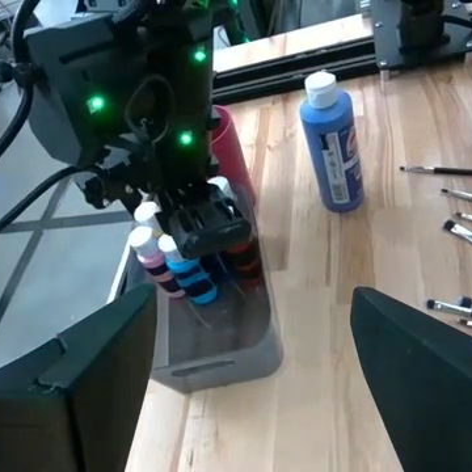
1. Based on the photo, is the blue bottle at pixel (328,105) narrow enough to grip with fingers that open to 3 inches? Write 1 for yes and 0 for no.
1
2. Relative to the red cup at pixel (226,148), where is the blue bottle at pixel (328,105) along the camera's left/right, up/down and forward/back axes?
Right 3.7 inches, up 1.1 inches, back 2.5 inches
